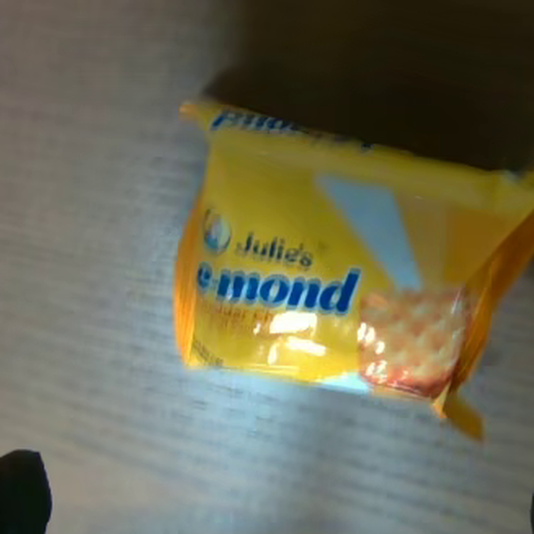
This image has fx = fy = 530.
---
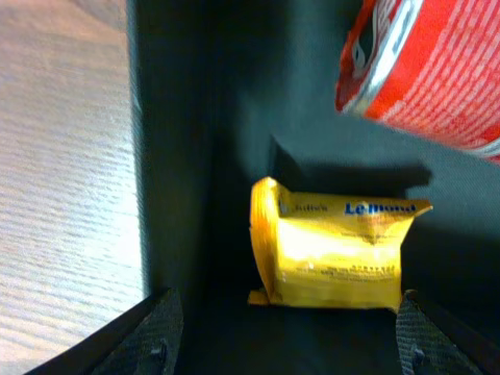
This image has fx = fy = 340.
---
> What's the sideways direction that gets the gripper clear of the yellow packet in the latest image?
left
